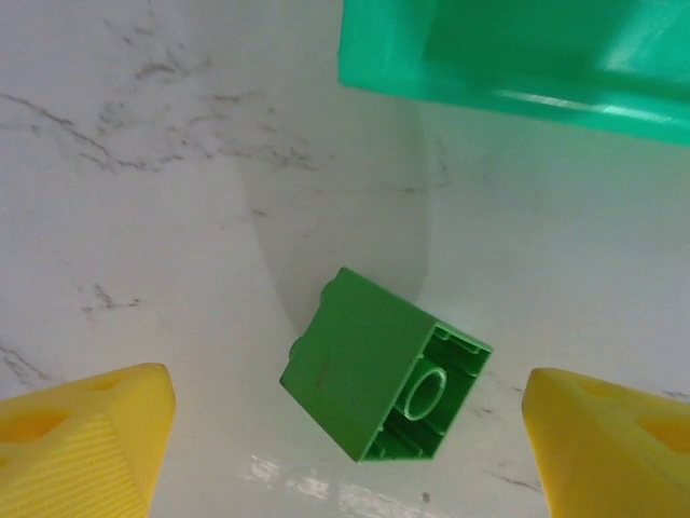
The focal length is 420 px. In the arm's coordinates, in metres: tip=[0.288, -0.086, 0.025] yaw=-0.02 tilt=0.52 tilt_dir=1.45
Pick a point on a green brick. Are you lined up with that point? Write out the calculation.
Green brick: at (384, 375)
Going straight down, the gripper lands at: (347, 388)
Gap right in the picture ~ 0.006 m
Gap up in the picture ~ 0.006 m
Picture right, in the arm's axes = (cos(yaw), sin(yaw)) = (cos(-0.02), sin(-0.02)) = (1.000, -0.020)
Picture up, in the arm's axes = (-sin(yaw), cos(yaw)) = (0.020, 1.000)
Move = gap right * picture right + gap up * picture up = 0.006 * (1.000, -0.020) + 0.006 * (0.020, 1.000) = (0.006, 0.006) m
New position = tip + move = (0.288, -0.086) + (0.006, 0.006) = (0.294, -0.080) m
Distance to move = sqrt(0.006**2 + 0.006**2) = 0.008 m
Lined up (within 0.02 m)? 0.008 < 0.02, so yes
